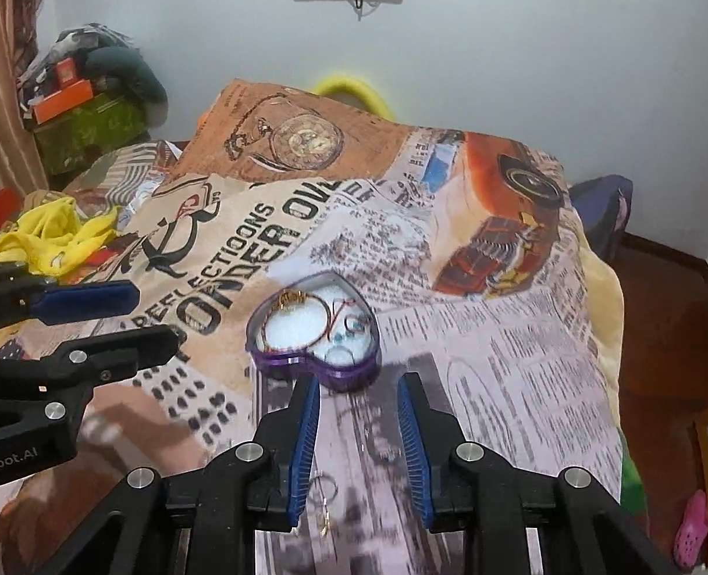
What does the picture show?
A robot gripper is poised over a bed with a newspaper-print cover, where a purple heart-shaped box holds some jewelry.

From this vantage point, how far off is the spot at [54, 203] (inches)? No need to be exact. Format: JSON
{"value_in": 21}

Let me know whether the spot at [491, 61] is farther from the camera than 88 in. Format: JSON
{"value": false}

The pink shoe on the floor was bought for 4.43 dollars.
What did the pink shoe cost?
4.43 dollars

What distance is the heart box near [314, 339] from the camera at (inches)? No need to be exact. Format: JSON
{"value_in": 11}

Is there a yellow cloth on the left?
Yes, a bright yellow cloth lies on the left side.

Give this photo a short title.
Robot gripper and jewelry box on a bed

